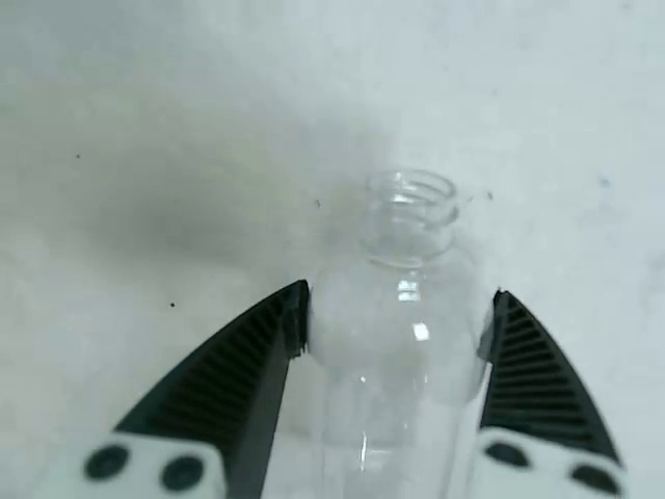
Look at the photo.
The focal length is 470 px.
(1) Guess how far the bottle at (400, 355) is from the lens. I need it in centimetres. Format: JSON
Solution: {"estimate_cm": 14.0}
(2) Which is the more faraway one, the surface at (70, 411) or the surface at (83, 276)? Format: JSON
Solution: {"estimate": "surface at (70, 411)"}
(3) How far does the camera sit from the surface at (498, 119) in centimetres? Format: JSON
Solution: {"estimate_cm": 11.3}
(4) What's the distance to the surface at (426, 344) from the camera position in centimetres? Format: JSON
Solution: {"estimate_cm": 13.8}
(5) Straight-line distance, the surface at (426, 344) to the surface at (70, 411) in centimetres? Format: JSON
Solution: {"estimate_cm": 12.7}
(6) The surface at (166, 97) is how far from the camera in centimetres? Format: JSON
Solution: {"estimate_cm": 11.6}
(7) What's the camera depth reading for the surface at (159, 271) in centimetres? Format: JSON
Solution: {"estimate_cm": 13.8}
